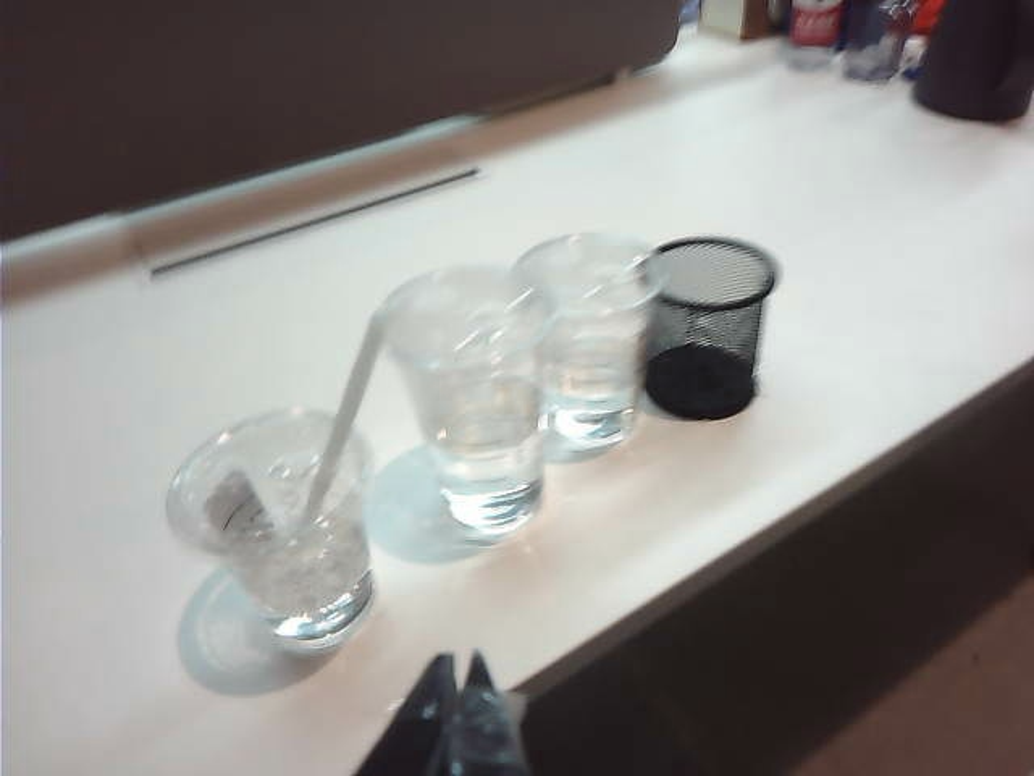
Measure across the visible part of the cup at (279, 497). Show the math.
Actual size ≈ 12.1 cm
Edge pixels: (218, 433), (372, 594)
Size in pixels = √((372 - 218)² + (594 - 433)²) = 223 px
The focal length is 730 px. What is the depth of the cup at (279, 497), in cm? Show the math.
Distance = focal length · actual size / size in pixels = 730 · 12.1 / 223 = 39.6 cm
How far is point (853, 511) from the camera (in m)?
1.34
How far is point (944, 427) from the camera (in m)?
0.52
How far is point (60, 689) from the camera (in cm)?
39.6
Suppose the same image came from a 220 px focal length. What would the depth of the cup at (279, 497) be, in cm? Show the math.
Distance = focal length · actual size / size in pixels = 220 · 12.1 / 223 = 11.9 cm
